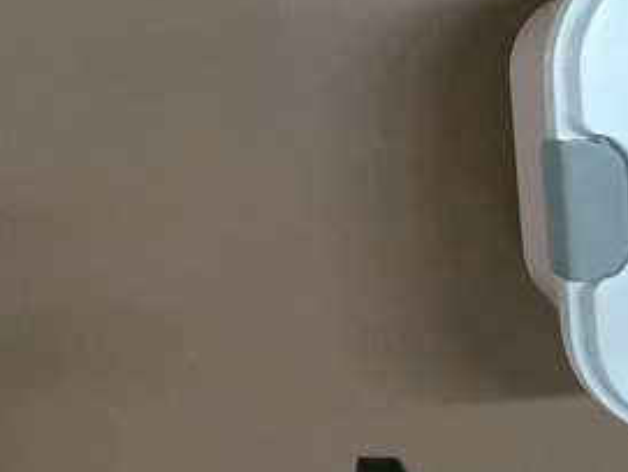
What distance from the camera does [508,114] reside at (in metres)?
0.57

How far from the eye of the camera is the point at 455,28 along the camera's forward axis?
554mm

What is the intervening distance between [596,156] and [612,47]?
4.9 centimetres

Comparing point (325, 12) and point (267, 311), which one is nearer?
point (325, 12)

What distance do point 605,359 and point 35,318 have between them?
329 mm

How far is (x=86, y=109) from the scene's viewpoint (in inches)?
21.16

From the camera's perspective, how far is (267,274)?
0.57 meters

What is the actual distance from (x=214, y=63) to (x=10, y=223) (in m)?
0.16

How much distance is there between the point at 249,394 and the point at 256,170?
0.14 meters

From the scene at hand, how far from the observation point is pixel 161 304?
57.0 cm

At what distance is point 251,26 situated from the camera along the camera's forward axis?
1.768ft

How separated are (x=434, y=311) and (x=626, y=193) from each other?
0.18 meters

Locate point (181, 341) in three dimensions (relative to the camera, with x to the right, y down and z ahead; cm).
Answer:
(-8.5, 6.7, 57.7)

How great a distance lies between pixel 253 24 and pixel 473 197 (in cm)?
17.3

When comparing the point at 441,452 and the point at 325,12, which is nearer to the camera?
the point at 325,12

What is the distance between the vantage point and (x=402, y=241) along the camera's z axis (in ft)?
1.90

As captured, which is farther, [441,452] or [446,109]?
[441,452]

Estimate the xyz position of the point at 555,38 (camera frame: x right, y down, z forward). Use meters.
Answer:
(0.107, -0.090, 0.423)

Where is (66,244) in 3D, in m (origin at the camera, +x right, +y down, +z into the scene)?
(-0.156, 0.006, 0.554)

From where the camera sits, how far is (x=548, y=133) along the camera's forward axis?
1.423 ft

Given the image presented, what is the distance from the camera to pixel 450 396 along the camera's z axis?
606mm
